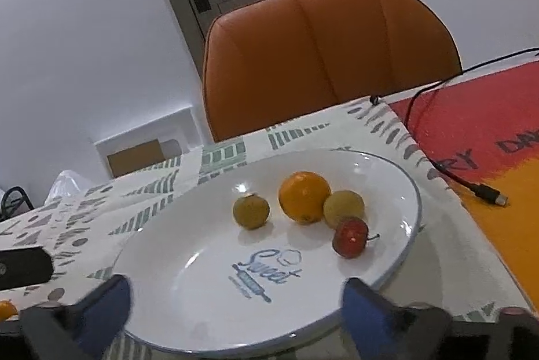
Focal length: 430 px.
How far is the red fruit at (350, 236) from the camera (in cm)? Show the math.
True span ≈ 2.6 cm
Edges: (344, 257), (356, 217)
Span in pixels = √((356 − 344)² + (257 − 217)²) = 42 px
Distance from the camera = focal length × true span / span in pixels = 430 × 2.6 / 42 = 26.6 cm
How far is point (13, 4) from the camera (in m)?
1.597
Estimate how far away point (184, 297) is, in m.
0.289
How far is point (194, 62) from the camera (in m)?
1.704
